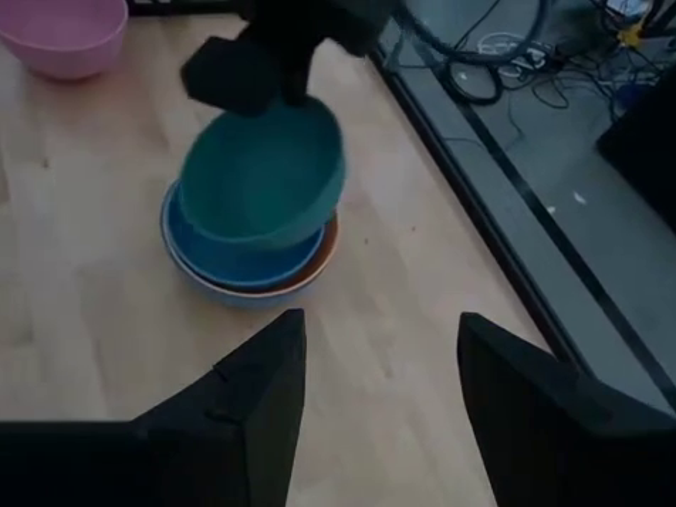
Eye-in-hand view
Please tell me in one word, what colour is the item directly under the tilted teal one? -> Blue
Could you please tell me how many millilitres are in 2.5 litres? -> 2500 millilitres
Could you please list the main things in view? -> There are several colourful bowls on a light wooden table, a black gripper, another dark robotic part and some cables on the floor.
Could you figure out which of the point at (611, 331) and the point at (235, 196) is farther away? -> point at (611, 331)
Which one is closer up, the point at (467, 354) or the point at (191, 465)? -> point at (191, 465)
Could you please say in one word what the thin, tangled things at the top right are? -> Cables
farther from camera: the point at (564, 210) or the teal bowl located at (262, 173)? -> point at (564, 210)
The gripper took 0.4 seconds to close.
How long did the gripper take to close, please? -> 0.4 seconds
